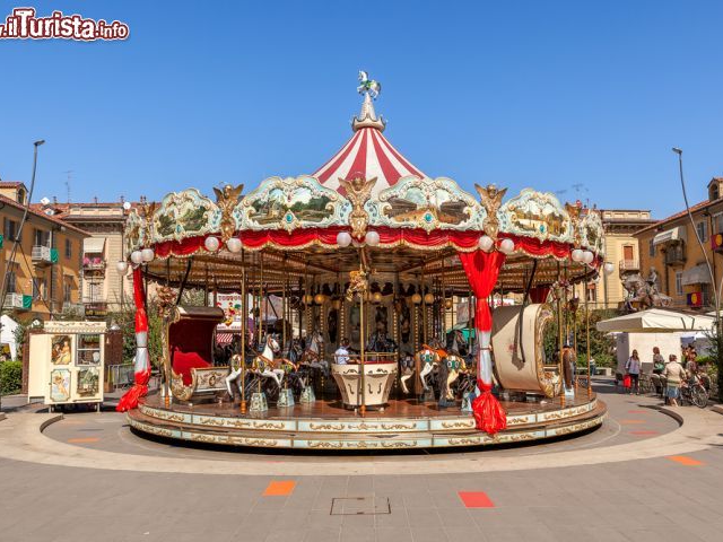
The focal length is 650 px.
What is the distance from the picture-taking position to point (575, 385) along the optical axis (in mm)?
16899

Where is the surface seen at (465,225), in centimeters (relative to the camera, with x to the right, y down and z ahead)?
(188, -83, 1169)

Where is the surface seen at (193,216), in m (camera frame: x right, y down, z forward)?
(-3.21, -1.05, 12.45)

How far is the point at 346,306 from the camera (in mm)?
16566

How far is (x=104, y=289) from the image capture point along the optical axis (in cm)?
5359

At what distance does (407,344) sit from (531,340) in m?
3.76

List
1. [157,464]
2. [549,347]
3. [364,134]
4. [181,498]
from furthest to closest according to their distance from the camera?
1. [549,347]
2. [364,134]
3. [157,464]
4. [181,498]

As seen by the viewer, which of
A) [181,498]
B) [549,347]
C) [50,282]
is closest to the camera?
[181,498]

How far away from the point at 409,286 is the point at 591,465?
7623 millimetres

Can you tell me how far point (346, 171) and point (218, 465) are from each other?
7.36 m

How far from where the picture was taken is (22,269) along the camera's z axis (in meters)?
41.3

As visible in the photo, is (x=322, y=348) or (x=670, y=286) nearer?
(x=322, y=348)

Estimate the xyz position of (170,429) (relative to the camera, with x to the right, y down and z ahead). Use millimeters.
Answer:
(-3648, 3024, 12393)

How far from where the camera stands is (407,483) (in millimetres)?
8941

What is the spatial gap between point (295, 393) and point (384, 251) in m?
4.22

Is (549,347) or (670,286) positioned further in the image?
(670,286)

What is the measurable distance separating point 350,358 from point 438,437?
269 centimetres

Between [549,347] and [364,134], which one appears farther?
[549,347]

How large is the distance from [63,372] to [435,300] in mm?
10538

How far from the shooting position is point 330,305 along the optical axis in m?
16.7

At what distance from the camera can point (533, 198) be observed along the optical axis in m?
12.4

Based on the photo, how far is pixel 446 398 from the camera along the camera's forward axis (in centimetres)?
1311

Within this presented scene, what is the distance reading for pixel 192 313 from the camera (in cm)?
1589
